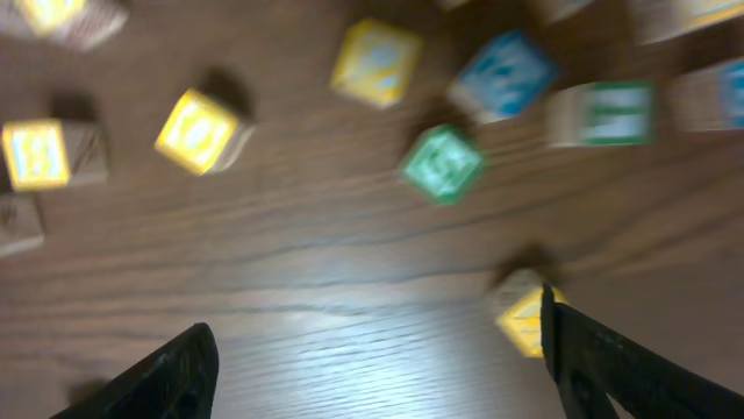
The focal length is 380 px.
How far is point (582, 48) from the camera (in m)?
0.21
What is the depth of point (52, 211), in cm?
22.7
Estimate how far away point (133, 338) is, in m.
0.24
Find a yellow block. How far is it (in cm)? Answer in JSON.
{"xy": [200, 127], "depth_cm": 18.7}
